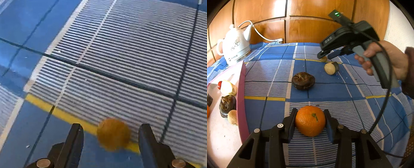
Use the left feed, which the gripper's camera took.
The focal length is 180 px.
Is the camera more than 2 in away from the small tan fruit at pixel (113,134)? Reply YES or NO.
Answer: YES
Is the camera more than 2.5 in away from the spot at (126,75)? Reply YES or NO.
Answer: YES
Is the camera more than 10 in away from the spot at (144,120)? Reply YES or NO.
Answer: NO
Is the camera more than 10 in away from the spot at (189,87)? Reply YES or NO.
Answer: NO
